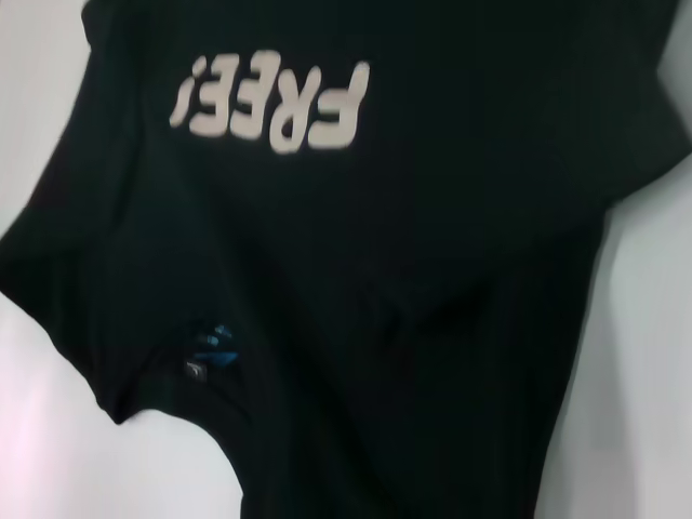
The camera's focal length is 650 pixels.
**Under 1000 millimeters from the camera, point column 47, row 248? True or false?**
True

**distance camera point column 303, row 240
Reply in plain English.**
354 millimeters or so.

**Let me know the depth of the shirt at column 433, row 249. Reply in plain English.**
Approximately 296 millimeters.

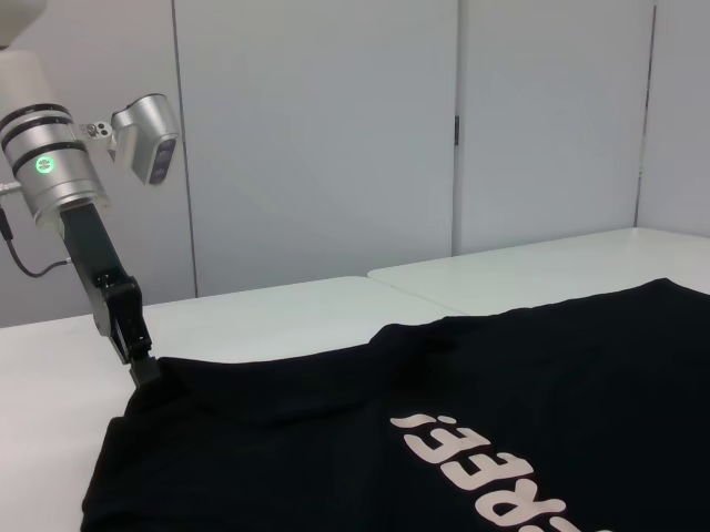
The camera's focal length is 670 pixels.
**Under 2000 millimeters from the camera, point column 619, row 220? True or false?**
True

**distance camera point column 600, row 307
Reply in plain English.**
752 millimeters or so.

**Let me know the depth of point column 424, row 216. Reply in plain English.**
Approximately 1034 millimeters.

